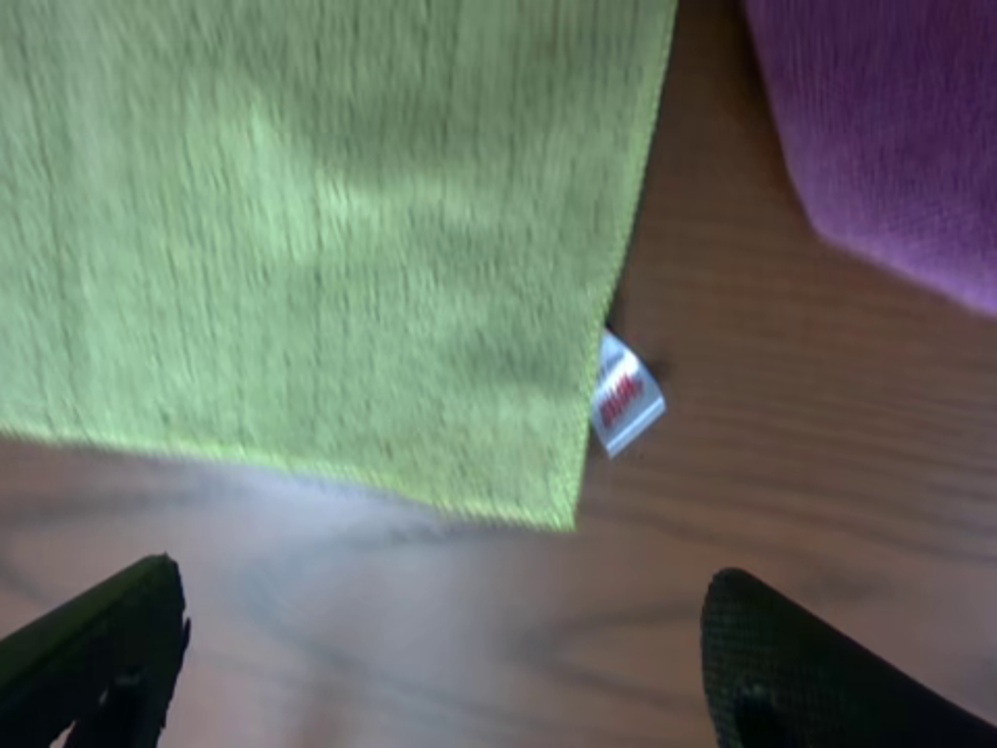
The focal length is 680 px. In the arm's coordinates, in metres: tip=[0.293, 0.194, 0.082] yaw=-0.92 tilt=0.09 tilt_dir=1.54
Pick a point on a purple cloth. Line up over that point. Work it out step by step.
Purple cloth: pixel (941, 94)
Where the gripper would land: (466, 374)
Gap right in the image ≈ 0.094 m
Gap up in the image ≈ 0.071 m
Image right, in the arm's axes = (cos(yaw), sin(yaw)) = (cos(-0.92), sin(-0.92)) = (0.606, -0.796)
Image up, in the arm's axes = (-sin(yaw), cos(yaw)) = (0.796, 0.606)
Move = gap right · image right + gap up · image up = 0.094 · (0.606, -0.796) + 0.071 · (0.796, 0.606) = (0.113, -0.032) m
Goal = tip + move = (0.293, 0.194) + (0.113, -0.032) = (0.406, 0.162) m
Length of the move = √(0.113² + (-0.032)²) = 0.117 m
Lined up to begin with (within 0.02 m)? 0.117 ≥ 0.02, so no
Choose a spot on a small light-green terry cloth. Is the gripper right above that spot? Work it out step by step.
Small light-green terry cloth: pixel (200, 227)
Where the gripper would land: (466, 374)
Gap right in the image ≈ -0.069 m
Gap up in the image ≈ 0.039 m
Image right, in the arm's axes = (cos(yaw), sin(yaw)) = (cos(-0.92), sin(-0.92)) = (0.606, -0.796)
Image up, in the arm's axes = (-sin(yaw), cos(yaw)) = (0.796, 0.606)
Move = gap right · image right + gap up · image up = -0.069 · (0.606, -0.796) + 0.039 · (0.796, 0.606) = (-0.011, 0.079) m
Goal = tip + move = (0.293, 0.194) + (-0.011, 0.079) = (0.282, 0.273) m
Length of the move = √((-0.011)² + 0.079²) = 0.080 m
Lined up (within 0.02 m)? 0.080 ≥ 0.02, so no
